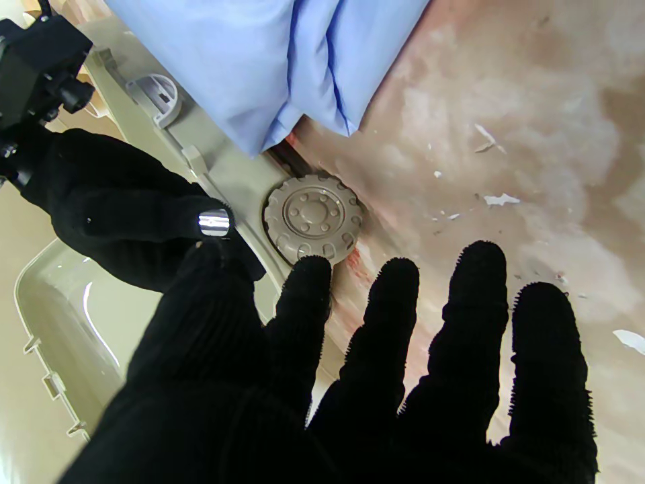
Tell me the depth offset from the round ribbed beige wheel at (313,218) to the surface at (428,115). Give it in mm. -63 mm
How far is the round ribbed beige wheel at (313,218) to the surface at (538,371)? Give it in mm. 134 mm
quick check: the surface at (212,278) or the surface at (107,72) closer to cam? The surface at (212,278)
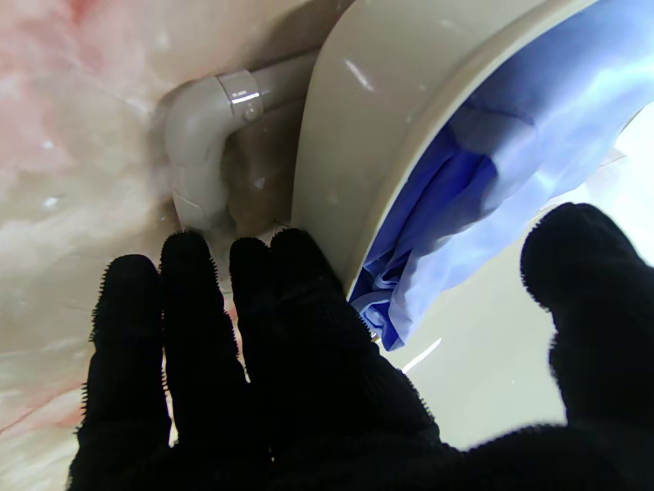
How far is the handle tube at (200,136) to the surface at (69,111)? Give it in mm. 36 mm
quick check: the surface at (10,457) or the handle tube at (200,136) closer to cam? The handle tube at (200,136)
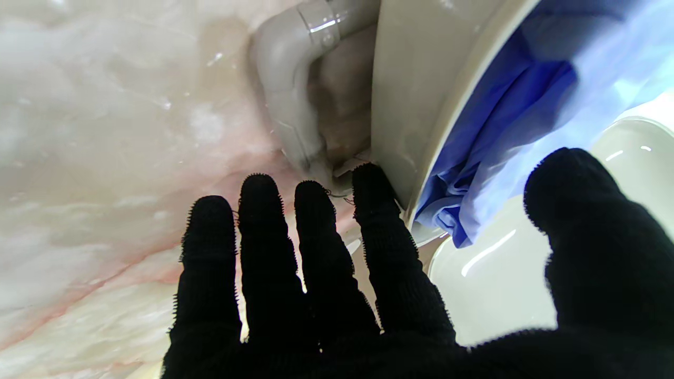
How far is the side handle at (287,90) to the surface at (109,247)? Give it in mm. 121 mm
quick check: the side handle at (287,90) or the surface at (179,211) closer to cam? The side handle at (287,90)
